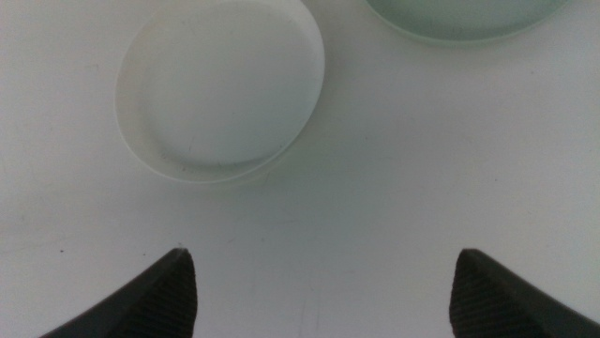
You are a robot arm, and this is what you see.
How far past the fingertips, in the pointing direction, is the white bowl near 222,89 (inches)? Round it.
approx. 11 in

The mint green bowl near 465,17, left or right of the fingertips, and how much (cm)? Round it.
13 cm to the right

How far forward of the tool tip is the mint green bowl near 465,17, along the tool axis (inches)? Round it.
approx. 10 in

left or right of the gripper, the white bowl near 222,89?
left

